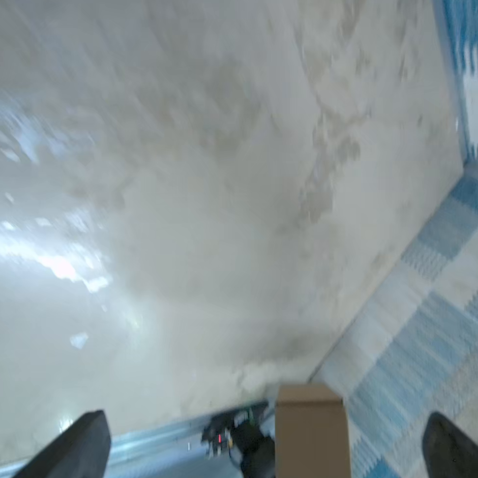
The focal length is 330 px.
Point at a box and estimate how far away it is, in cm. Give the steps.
Location: (313, 466)
Edge pixels: (275, 465), (350, 464)
Apparent span = √((350 − 275)² + (465 − 464)²) = 75 px
Physical span ≈ 5.0 cm
Distance = focal length × physical span / apparent span = 330 × 5.0 / 75 = 22.0 cm
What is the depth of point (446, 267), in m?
0.857
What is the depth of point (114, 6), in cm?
22.2
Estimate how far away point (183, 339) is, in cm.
46.9
